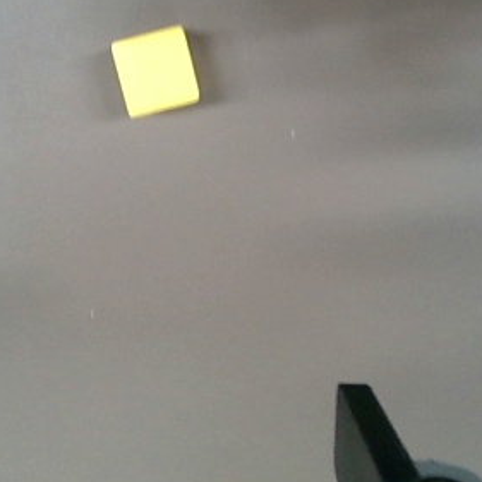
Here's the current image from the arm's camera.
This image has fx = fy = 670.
[INFO] width (the yellow block): 48 millimetres
[INFO] the yellow block depth value: 443 millimetres
